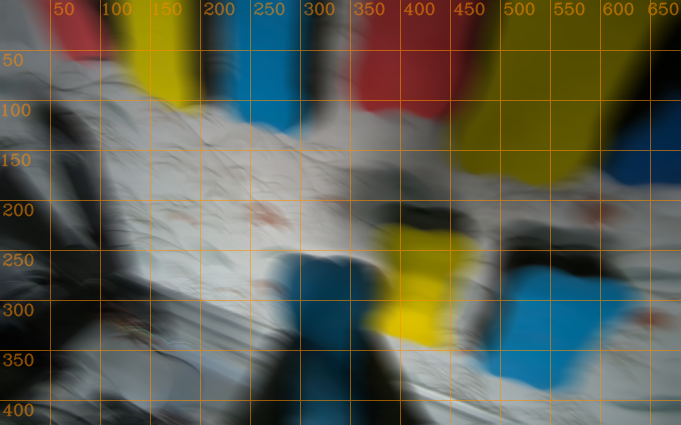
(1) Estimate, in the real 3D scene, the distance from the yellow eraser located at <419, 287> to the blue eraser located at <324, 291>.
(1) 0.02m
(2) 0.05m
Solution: (2)
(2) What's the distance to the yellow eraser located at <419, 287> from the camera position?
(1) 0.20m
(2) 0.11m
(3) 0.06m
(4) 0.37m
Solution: (2)
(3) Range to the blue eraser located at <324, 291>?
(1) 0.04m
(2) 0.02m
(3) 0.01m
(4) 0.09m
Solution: (4)
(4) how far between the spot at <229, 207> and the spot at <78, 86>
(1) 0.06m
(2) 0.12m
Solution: (2)
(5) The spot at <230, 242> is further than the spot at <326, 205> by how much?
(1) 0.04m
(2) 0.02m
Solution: (1)
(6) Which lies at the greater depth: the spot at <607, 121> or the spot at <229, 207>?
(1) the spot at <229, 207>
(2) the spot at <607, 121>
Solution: (1)
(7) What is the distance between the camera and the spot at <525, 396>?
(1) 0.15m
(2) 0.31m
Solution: (1)
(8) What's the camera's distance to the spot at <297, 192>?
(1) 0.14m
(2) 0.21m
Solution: (1)
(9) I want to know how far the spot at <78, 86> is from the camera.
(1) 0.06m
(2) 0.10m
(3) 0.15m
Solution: (3)
